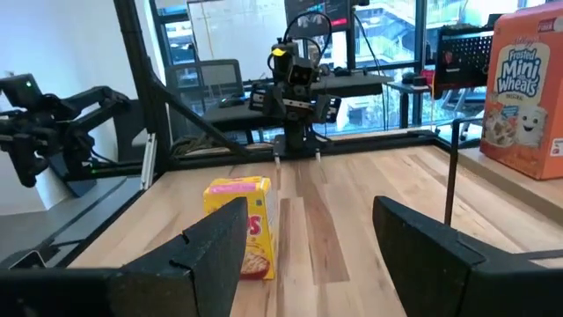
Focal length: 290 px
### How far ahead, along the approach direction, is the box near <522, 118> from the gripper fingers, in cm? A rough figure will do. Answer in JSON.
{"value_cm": 13}

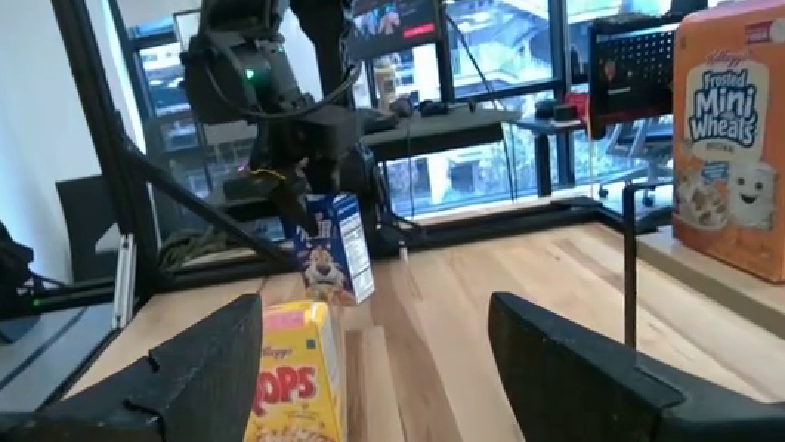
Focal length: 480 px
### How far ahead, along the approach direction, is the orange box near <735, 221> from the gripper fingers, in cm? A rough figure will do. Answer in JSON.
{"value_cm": 12}

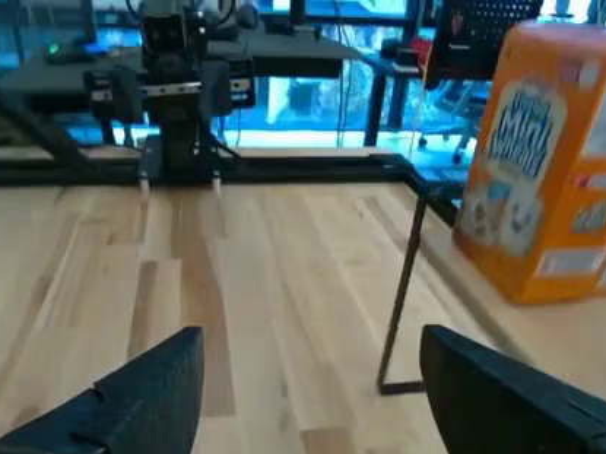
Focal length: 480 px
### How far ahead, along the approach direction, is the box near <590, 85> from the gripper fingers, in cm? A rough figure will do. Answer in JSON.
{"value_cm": 11}

